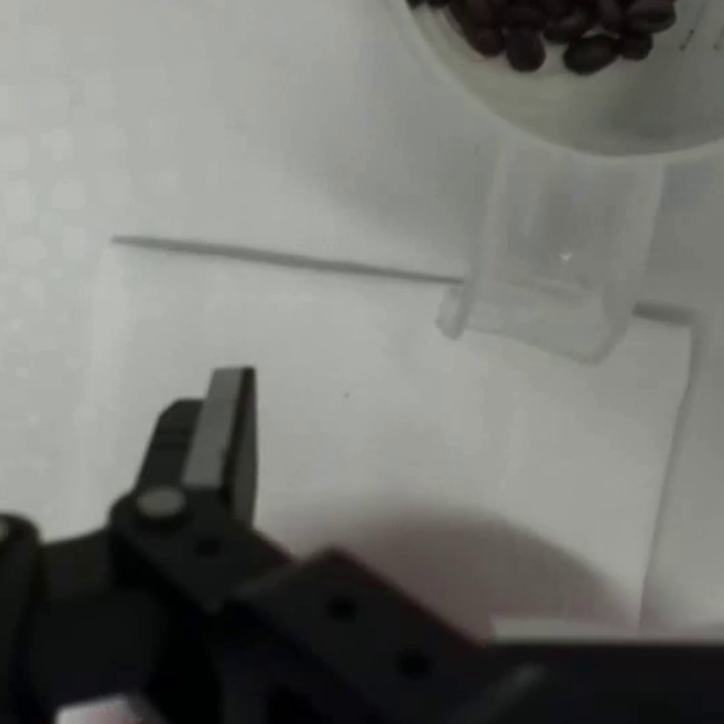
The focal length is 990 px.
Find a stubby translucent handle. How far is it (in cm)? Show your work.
Pixel: (547, 293)
Endpoints: (479, 234), (643, 270)
Apparent size = sqrt((643 - 479)**2 + (270 - 234)**2) = 168 px
True size ~ 4.1 cm
Depth = focal length * true size / apparent size = 990 * 4.1 / 168 = 24.2 cm
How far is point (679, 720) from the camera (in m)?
0.087
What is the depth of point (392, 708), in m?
0.081
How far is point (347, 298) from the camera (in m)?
0.246
